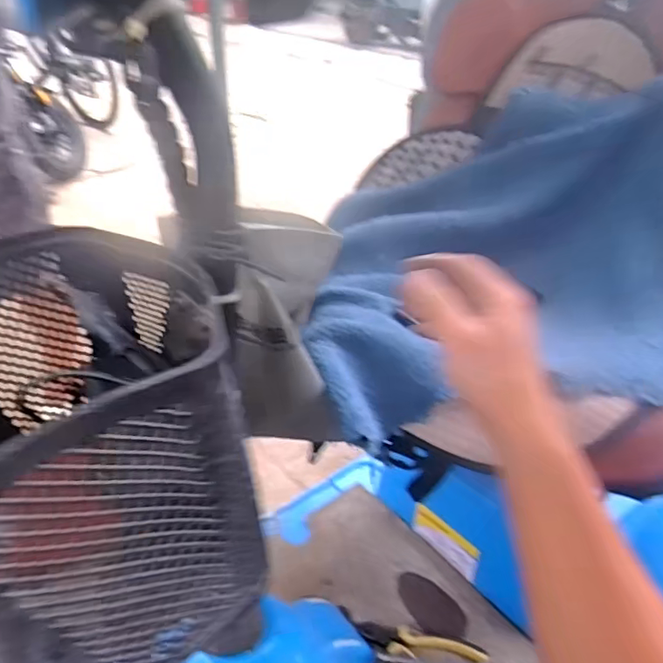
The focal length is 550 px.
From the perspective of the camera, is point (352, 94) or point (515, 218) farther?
point (352, 94)

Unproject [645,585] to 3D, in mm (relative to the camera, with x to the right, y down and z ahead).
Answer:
(185, 151, 336)

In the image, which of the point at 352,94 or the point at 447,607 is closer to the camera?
the point at 447,607

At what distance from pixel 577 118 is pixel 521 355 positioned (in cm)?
39.0

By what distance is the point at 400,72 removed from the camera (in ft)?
2.77

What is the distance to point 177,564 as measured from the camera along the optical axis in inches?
12.32

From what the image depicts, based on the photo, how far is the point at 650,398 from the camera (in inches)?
19.63

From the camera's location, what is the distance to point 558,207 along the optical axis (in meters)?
0.63

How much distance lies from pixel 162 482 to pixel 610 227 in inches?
21.35

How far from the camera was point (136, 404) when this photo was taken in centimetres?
25.1

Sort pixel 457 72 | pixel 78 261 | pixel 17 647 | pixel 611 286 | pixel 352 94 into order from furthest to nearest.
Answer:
1. pixel 352 94
2. pixel 457 72
3. pixel 611 286
4. pixel 78 261
5. pixel 17 647

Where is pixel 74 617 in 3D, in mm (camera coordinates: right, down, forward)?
(-133, 148, 273)

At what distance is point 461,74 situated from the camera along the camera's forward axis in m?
0.73

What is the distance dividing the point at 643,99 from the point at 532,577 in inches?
19.97

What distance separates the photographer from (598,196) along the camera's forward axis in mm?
619

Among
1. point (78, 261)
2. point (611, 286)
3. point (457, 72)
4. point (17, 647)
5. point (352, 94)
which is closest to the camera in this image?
point (17, 647)

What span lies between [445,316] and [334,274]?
1.084ft

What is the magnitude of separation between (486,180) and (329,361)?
30.9cm

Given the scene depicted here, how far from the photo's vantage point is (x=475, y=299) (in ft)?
1.18

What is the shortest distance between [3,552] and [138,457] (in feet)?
0.23

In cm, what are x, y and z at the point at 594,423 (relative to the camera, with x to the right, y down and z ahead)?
(22.3, 8.0, 48.8)

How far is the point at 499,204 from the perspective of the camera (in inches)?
26.25

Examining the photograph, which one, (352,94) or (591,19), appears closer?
(591,19)
